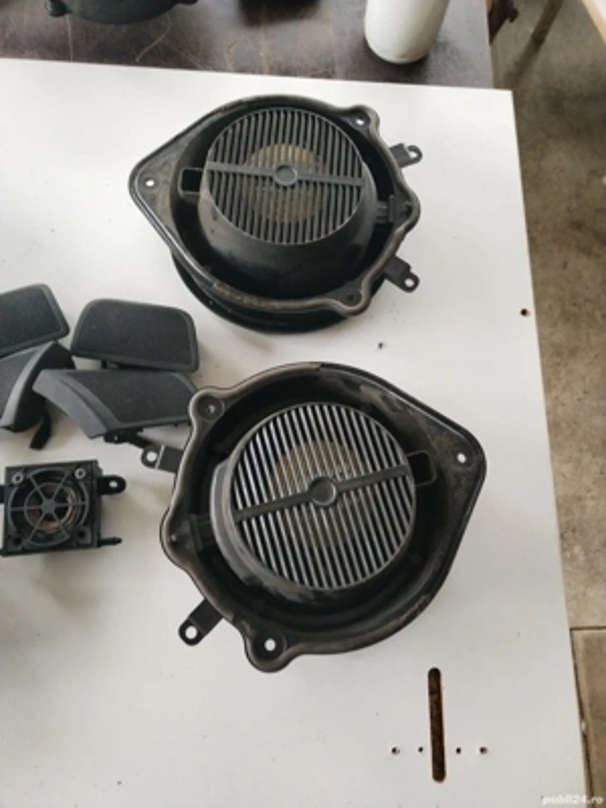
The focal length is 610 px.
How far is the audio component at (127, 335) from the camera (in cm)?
48.3
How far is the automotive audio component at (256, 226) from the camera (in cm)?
50.0
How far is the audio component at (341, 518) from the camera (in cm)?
43.6
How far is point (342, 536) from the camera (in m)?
0.398
